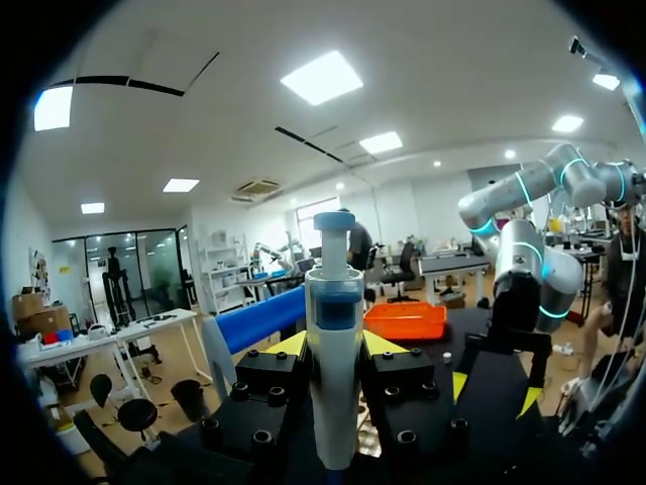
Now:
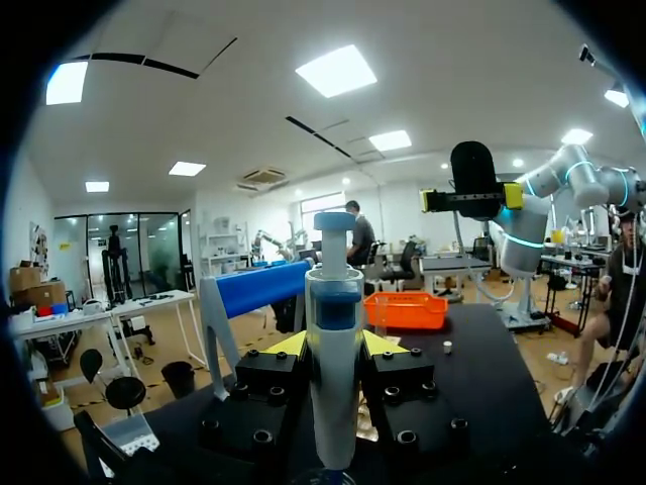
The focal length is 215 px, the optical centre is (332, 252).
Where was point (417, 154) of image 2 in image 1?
[409, 154]
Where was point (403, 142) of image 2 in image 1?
[394, 144]
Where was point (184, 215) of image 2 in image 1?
[181, 231]
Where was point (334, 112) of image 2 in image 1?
[323, 119]
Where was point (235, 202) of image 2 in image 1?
[231, 215]
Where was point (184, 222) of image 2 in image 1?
[181, 238]
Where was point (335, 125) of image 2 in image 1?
[325, 132]
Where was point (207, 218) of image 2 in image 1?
[204, 233]
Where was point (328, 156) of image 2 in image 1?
[320, 162]
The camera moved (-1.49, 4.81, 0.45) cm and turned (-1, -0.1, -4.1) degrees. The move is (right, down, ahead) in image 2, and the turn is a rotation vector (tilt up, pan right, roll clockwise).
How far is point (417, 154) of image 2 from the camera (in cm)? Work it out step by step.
Match in image 1: (409, 154)
Lens distortion: too large to triangulate
Depth by eye ≈ 354.1 cm
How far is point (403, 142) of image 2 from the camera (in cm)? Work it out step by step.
Match in image 1: (394, 144)
Lens distortion: too large to triangulate
Depth by eye ≈ 305.0 cm
